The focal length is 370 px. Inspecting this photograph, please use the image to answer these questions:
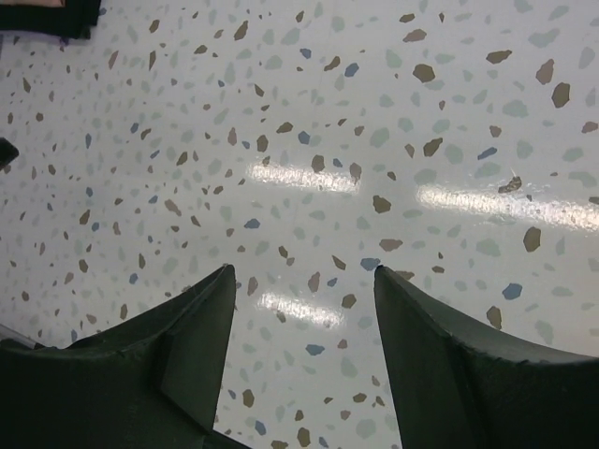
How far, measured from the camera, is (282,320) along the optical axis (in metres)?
0.381

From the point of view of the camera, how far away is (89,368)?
0.164 feet

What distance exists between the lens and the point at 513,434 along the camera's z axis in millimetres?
55

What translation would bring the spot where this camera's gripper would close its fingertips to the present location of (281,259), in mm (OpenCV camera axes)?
(-25, 13, 236)

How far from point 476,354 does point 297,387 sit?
33.9cm

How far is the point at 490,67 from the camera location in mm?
316

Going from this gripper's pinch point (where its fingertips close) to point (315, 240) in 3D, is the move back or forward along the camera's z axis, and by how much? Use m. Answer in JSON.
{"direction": "forward", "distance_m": 0.222}

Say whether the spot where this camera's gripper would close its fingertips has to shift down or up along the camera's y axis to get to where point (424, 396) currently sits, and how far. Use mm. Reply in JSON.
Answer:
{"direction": "down", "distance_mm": 22}

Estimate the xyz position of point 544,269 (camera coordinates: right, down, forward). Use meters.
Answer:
(0.191, 0.032, 0.293)

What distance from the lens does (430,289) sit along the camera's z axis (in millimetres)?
326

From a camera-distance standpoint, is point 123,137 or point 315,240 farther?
point 123,137

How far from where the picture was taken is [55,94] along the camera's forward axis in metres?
0.548

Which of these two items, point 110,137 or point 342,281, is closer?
point 342,281

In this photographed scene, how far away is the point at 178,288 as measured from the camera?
43.7cm

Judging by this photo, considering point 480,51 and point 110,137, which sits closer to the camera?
point 480,51

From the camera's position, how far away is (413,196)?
336 mm

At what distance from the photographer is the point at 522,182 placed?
30.2cm

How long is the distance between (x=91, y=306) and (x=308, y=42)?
0.434 metres

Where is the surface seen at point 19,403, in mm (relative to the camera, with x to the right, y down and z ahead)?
(-34, 20, 43)

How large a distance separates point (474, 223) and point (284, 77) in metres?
0.245

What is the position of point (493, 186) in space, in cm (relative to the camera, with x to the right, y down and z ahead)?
(15.8, -3.7, 31.1)

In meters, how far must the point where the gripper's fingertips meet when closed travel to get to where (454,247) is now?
0.215

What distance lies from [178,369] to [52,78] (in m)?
0.645

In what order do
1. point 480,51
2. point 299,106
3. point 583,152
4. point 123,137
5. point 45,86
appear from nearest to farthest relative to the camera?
point 583,152 → point 480,51 → point 299,106 → point 123,137 → point 45,86

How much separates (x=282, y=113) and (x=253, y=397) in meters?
0.304

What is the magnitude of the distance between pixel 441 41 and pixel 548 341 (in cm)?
27.4

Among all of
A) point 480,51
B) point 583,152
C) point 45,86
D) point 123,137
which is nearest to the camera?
point 583,152
